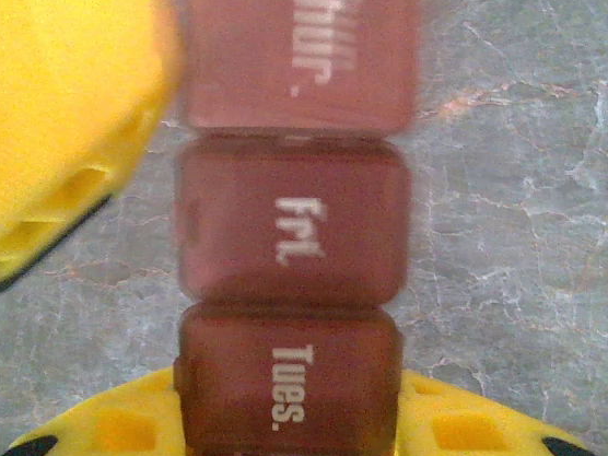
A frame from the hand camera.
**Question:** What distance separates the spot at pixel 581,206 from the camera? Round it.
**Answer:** approximately 7 in

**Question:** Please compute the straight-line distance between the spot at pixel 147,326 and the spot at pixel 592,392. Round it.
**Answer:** approximately 9 in

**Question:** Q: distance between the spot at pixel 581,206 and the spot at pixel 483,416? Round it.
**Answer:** approximately 6 in

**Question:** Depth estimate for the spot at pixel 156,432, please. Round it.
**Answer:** approximately 3 in

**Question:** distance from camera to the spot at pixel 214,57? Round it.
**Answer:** approximately 3 in

